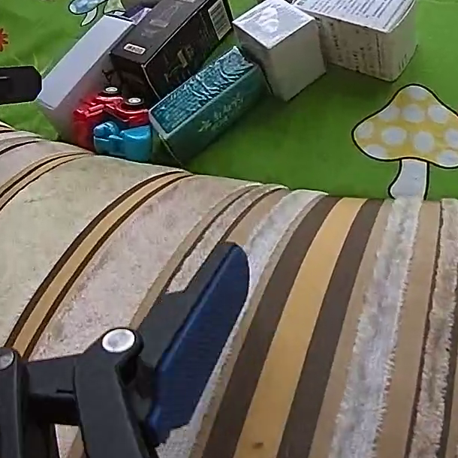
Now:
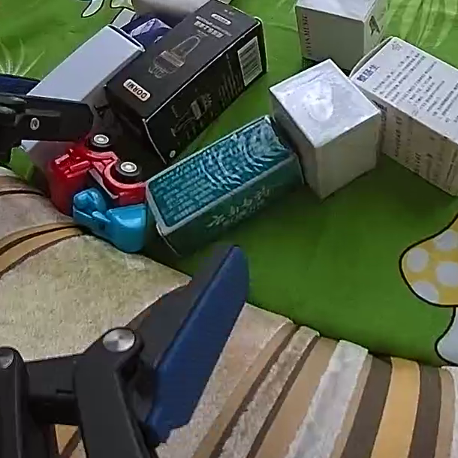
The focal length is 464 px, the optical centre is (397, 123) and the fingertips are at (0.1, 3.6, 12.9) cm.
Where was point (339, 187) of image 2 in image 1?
[299, 91]
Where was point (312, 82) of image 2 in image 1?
[262, 10]
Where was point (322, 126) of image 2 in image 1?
[272, 35]
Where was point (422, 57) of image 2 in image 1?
out of view
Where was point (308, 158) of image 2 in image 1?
[266, 63]
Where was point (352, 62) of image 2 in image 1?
out of view
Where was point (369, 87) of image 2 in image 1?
[306, 7]
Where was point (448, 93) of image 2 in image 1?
out of view
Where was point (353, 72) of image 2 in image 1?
[294, 1]
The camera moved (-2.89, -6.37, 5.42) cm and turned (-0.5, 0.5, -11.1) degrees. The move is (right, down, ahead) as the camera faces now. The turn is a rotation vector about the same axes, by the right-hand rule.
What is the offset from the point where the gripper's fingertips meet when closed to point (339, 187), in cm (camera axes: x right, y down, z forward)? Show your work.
In image 1: (299, 91)
Lens distortion: small
Without the rotation = (299, 91) rotated by (0.5, -0.5, 11.1) degrees = (303, 68)
Shift in y = 68 - 187 = -119 px
Pixels from centre = 68 - 123 = -55 px
Depth = (focal length * move down - pixels from centre * move ahead) / shift = (464 * (-6.37) - (-55) * 5.42) / (-119) = (-2955.68 - (-298.1)) / (-119) = -2657.58 / (-119) = 22.3 cm
Right of the camera = (x - centre x) * depth / focal length = (339 - 397) * 22.3 / 464 = -2.8 cm
Down from the camera = (y - centre y) * depth / focal length = (187 - 123) * 22.3 / 464 = 3.1 cm
Offset = (right, down, depth) - fingertips = (-2.8, 3.1, 22.3) - (0.1, 3.6, 12.9) = (-2.9, -0.5, 9.4) cm
Between the fingers? no
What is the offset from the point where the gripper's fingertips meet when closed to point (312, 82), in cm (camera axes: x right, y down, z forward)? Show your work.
In image 1: (262, 10)
Lens distortion: too large to triangulate
Depth ≈ 20.0 cm
Right of the camera = (x - centre x) * depth / focal length = (312 - 397) * 20.0 / 464 = -3.7 cm
Down from the camera = (y - centre y) * depth / focal length = (82 - 123) * 20.0 / 464 = -1.8 cm
Offset = (right, down, depth) - fingertips = (-3.7, -1.8, 20.0) - (0.1, 3.6, 12.9) = (-3.8, -5.4, 7.1) cm
Between the fingers? no
